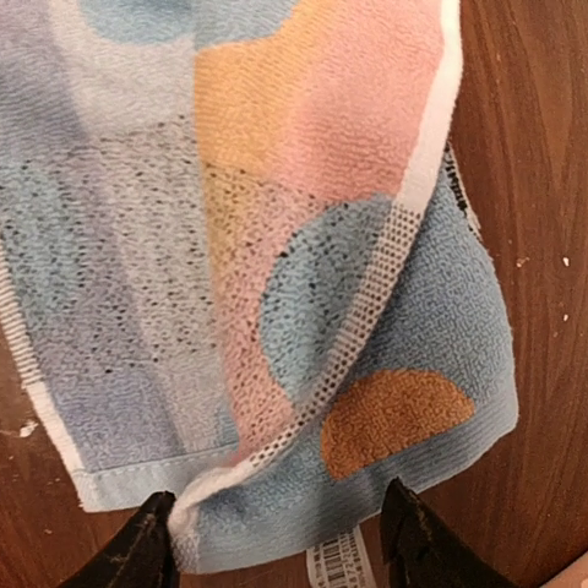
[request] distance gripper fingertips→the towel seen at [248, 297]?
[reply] 0.054 metres
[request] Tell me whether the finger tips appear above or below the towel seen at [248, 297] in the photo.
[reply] below
